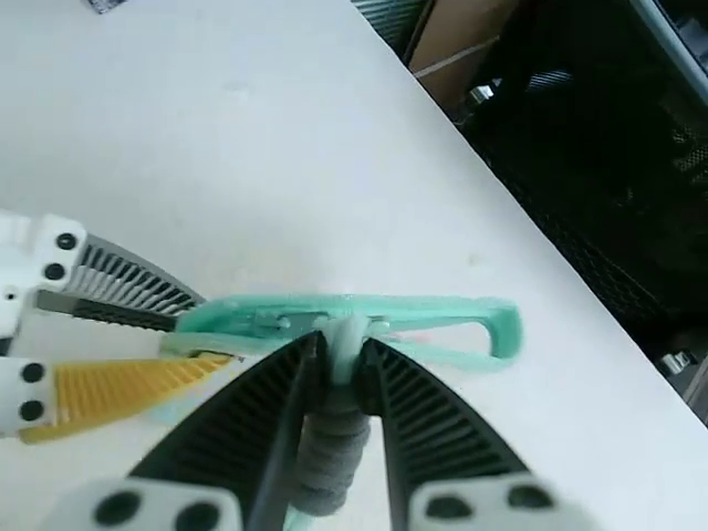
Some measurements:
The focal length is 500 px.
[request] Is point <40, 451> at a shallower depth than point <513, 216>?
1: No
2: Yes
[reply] 2
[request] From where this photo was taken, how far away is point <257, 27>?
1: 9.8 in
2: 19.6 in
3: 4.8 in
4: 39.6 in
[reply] 2
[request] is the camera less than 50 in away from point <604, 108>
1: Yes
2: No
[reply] 1
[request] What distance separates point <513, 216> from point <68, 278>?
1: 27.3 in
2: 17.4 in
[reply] 2
